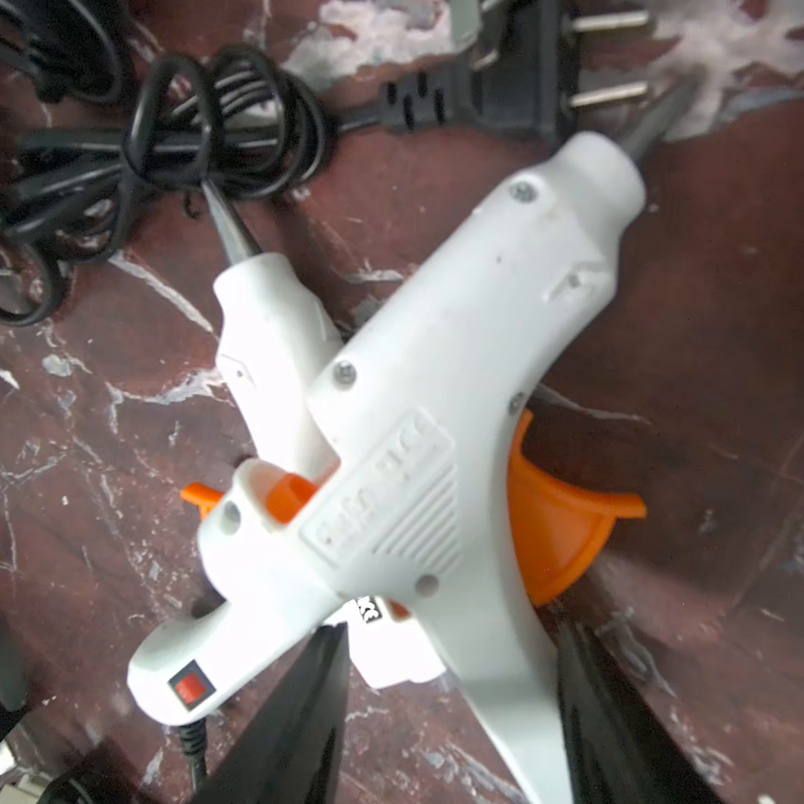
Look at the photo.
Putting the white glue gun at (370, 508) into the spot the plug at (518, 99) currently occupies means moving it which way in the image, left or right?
right
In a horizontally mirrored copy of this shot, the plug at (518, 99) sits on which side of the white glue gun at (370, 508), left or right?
left
